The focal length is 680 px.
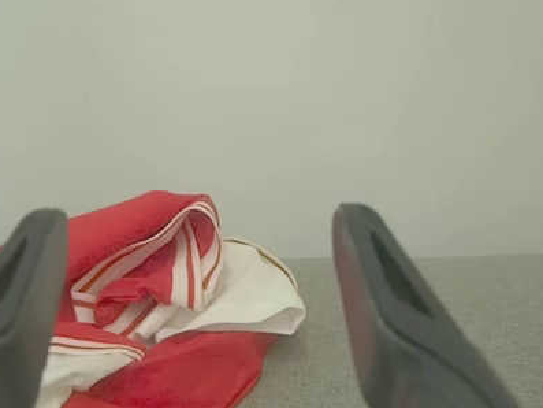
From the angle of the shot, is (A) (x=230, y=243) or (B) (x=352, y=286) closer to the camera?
(B) (x=352, y=286)

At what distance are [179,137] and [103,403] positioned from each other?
1.292 feet

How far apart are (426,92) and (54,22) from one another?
0.36 metres

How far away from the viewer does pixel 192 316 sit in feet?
1.21

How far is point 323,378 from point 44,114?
437mm

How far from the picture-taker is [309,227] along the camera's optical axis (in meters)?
0.69

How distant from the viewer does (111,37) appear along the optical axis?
639 millimetres

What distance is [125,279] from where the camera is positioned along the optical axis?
37.2 centimetres

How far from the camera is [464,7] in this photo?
2.015 feet

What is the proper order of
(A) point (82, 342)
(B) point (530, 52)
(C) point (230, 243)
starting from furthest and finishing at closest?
1. (B) point (530, 52)
2. (C) point (230, 243)
3. (A) point (82, 342)

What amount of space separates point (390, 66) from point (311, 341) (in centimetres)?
32.5

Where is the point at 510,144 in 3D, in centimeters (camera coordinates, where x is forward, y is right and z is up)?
(65.0, 22.8, 5.8)

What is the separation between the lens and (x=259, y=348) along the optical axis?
375 millimetres

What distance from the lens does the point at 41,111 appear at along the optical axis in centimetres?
66.5

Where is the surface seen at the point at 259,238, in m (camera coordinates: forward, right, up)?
(0.694, -0.013, -0.034)

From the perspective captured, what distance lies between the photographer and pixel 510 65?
628 millimetres

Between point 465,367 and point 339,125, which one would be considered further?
point 339,125

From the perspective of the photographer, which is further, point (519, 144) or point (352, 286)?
point (519, 144)

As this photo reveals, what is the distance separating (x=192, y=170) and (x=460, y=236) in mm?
278

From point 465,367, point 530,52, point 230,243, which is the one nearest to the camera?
point 465,367

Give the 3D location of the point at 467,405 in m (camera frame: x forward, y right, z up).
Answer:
(0.074, 0.021, -0.022)

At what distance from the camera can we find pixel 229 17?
0.63 m

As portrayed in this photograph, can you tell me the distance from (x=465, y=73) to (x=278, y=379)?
0.39 metres
